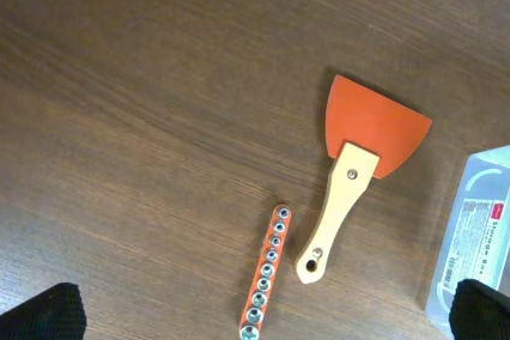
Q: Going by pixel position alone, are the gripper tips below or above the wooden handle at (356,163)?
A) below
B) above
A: A
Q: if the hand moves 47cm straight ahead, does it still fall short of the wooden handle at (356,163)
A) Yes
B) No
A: B
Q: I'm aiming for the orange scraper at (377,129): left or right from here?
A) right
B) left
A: A
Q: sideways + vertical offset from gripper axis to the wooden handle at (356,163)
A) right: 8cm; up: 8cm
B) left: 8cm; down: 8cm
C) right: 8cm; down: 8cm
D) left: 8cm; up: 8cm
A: C
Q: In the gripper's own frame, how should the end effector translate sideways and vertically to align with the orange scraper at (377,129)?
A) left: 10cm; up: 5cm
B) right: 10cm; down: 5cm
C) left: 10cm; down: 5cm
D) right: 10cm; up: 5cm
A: B
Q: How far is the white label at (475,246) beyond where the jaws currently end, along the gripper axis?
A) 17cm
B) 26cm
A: A
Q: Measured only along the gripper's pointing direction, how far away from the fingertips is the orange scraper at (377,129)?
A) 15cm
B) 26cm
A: B
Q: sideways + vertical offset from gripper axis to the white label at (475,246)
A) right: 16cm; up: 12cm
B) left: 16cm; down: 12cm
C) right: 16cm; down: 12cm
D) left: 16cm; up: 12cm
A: C
